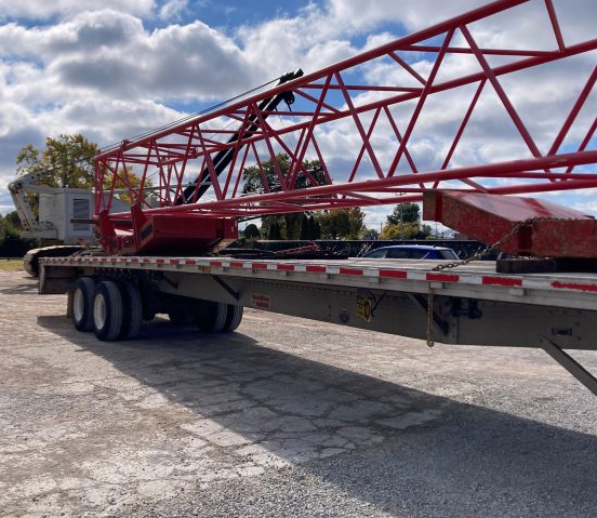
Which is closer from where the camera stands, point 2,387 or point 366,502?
point 366,502

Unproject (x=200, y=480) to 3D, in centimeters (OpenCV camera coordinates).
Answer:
(-70, 158, 454)

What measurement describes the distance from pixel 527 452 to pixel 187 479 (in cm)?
276

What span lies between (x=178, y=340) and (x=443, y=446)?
637cm

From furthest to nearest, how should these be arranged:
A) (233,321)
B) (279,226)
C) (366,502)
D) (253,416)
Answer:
(279,226)
(233,321)
(253,416)
(366,502)

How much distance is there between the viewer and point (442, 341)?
5.41 m

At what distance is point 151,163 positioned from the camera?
39.7ft

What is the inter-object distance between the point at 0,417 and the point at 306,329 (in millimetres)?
6848

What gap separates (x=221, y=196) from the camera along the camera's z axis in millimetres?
9560

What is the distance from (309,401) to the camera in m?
6.77

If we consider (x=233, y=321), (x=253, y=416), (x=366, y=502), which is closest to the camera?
(x=366, y=502)

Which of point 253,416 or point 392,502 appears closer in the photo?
point 392,502

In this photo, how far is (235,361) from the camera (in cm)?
897

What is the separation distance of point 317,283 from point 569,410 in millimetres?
2873

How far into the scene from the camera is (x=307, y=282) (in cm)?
648

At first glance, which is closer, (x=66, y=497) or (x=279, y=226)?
(x=66, y=497)

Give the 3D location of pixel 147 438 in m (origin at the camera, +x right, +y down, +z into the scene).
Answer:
(-1.29, 1.54, 5.47)

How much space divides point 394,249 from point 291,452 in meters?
9.69

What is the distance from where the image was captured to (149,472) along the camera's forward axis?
4.71 m

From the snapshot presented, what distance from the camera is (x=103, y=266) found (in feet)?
37.3

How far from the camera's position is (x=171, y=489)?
4.39m

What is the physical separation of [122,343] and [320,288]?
16.4ft

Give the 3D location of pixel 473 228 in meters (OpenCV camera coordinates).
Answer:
(1.46, -0.25, 5.30)
